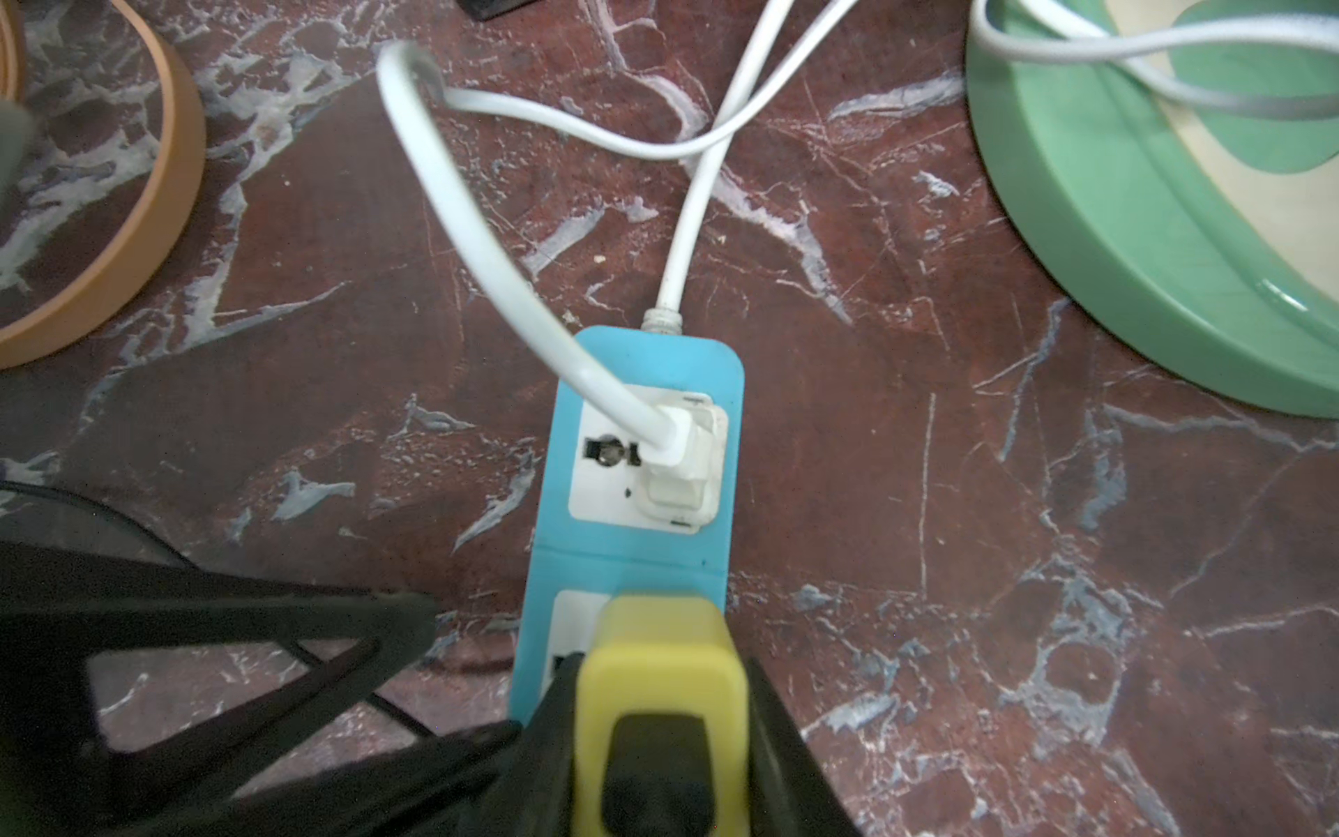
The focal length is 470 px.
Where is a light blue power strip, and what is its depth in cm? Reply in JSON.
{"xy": [607, 559], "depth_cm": 11.6}
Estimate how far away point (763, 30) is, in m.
0.164
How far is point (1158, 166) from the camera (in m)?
0.141
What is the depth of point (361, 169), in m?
0.169
